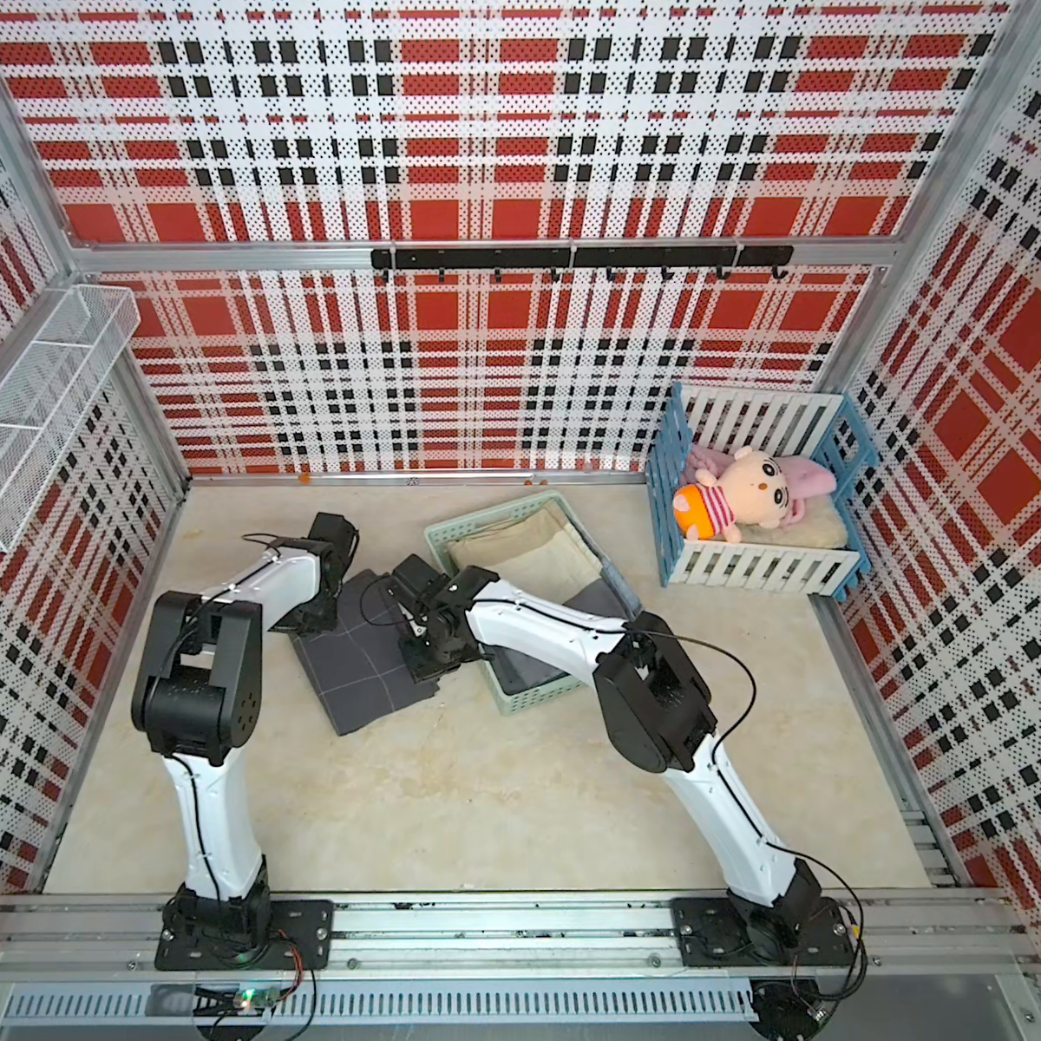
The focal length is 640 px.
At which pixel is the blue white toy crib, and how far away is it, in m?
(829, 425), 1.114 m
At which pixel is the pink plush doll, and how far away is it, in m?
(730, 491), 0.986 m
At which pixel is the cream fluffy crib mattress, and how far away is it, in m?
(821, 523), 1.049 m
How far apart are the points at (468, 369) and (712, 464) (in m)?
0.443
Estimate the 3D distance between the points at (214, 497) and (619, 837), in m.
0.927
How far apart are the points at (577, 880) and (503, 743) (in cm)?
19.4
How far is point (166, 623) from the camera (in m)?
0.551
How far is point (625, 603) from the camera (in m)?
0.946
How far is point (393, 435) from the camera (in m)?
1.233
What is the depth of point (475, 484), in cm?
126.1
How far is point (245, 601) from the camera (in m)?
0.577
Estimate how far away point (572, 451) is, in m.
1.270
